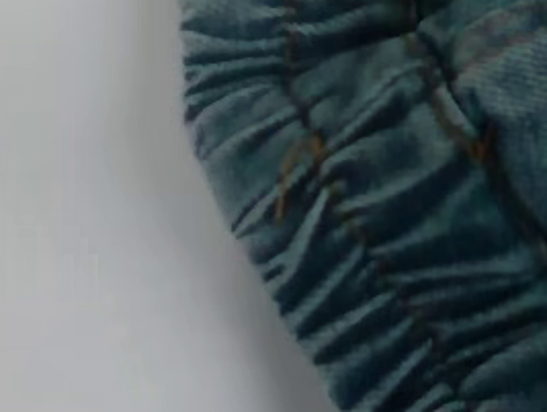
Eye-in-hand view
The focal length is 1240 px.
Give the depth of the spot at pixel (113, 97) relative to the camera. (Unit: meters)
0.245 m
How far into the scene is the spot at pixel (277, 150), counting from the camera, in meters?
0.234 m
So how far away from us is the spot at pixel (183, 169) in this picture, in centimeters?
24.3 cm
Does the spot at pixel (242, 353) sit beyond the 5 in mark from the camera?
yes
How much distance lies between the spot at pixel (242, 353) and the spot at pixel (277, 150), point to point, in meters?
0.039 m
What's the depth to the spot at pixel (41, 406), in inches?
9.4 in
